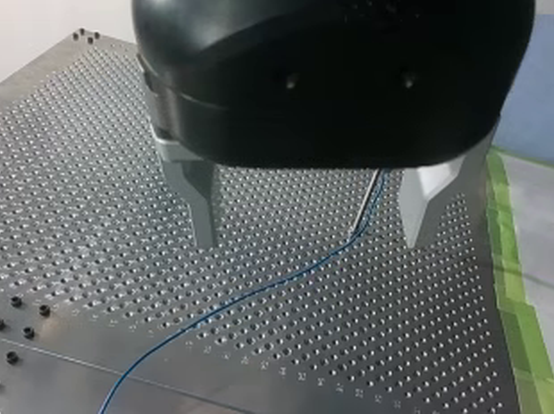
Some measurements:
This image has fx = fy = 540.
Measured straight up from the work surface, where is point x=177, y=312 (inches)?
0.0 inches

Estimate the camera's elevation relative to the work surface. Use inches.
17.8 inches

